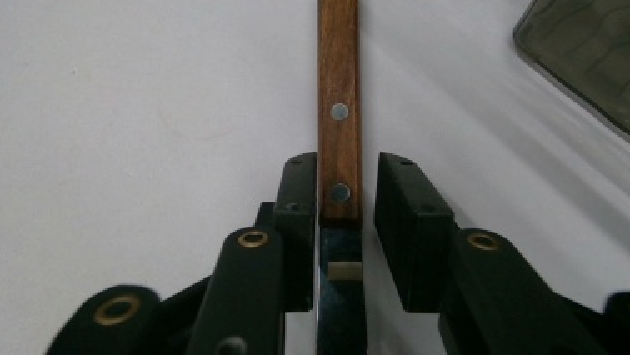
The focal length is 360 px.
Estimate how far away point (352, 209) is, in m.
0.092
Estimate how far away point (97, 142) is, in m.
0.132
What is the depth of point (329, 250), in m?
0.087
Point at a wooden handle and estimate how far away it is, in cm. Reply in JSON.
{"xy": [337, 52], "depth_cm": 12.7}
